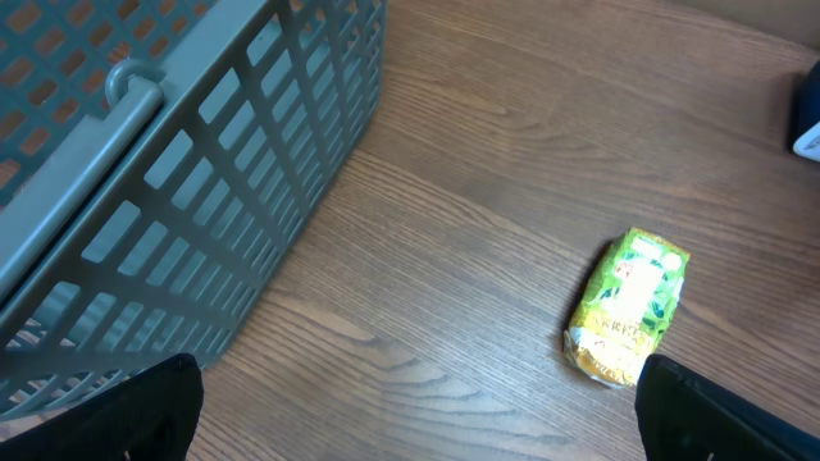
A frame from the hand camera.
(1) Do we move right or left to line up with the green packet?
Solution: right
(2) What distance along the pointing axis separates the jaws from the green packet in m? Digits only.
Solution: 0.209
